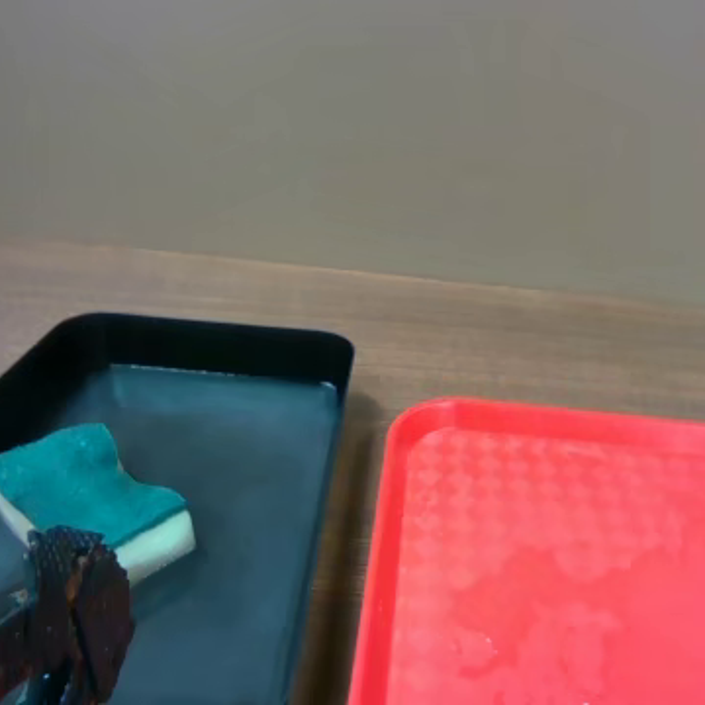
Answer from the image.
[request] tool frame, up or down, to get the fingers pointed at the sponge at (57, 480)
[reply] Down
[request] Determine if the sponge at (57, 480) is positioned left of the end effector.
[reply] Yes
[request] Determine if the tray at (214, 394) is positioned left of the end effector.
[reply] Yes
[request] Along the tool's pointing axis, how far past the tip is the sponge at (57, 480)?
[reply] About 16 centimetres
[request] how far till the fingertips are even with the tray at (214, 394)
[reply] About 28 centimetres
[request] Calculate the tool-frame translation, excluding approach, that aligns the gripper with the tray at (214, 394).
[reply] Left: 15 centimetres, down: 13 centimetres
